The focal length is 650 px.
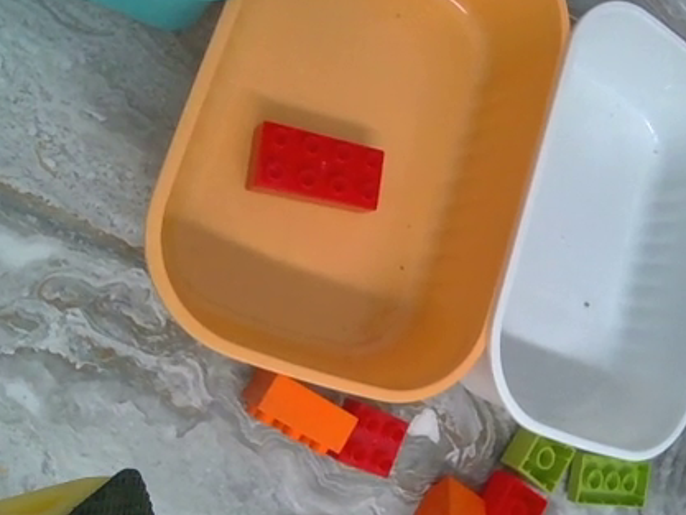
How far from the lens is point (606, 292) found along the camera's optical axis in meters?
0.42

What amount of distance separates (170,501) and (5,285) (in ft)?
0.40

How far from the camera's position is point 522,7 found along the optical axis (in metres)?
0.35

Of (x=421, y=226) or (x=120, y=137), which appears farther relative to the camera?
(x=421, y=226)

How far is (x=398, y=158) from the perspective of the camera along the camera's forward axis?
360mm

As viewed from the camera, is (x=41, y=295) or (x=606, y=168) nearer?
(x=41, y=295)

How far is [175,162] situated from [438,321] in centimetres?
15.6

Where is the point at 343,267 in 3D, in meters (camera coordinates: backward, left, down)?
(-0.345, -0.001, 0.005)

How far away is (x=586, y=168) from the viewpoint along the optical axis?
41.2 cm

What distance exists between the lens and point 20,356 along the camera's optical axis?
0.29m

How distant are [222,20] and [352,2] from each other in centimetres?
11.3

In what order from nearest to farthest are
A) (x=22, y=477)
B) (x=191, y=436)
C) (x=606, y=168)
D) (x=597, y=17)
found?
(x=22, y=477), (x=191, y=436), (x=597, y=17), (x=606, y=168)

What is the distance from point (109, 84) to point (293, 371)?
0.16m

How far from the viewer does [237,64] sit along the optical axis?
32.6 cm

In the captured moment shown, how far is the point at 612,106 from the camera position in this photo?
420 mm

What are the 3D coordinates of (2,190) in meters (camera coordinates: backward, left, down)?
(-0.291, 0.143, -0.028)

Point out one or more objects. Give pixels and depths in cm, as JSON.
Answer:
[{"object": "orange tray", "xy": [430, 40], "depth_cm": 36.9}, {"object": "white tray", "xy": [627, 206], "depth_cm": 42.7}]

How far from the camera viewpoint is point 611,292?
419 mm
